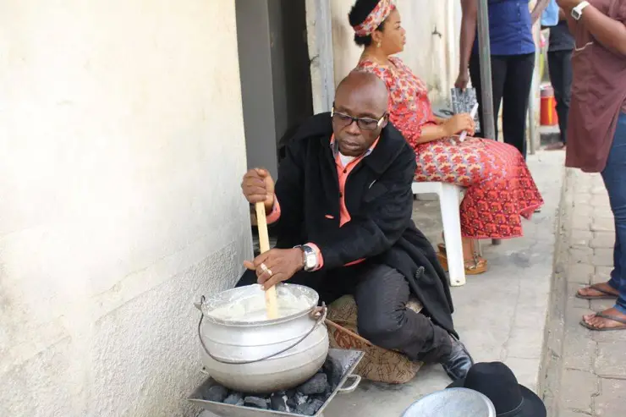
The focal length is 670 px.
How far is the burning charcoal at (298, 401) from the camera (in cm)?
216.2
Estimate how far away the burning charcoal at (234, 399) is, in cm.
215.0
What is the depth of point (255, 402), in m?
2.105
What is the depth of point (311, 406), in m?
2.119
